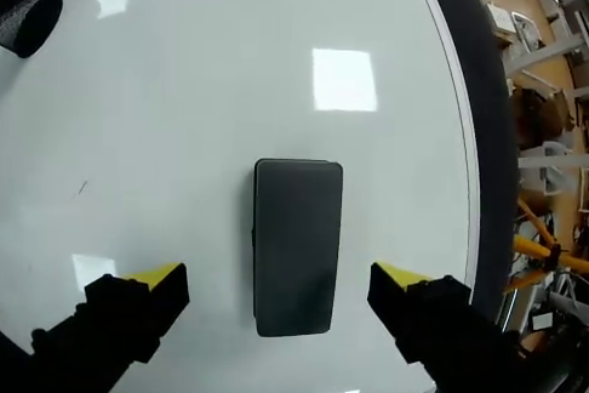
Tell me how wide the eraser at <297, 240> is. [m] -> ~0.047 metres
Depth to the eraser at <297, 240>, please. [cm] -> ~13.4 centimetres
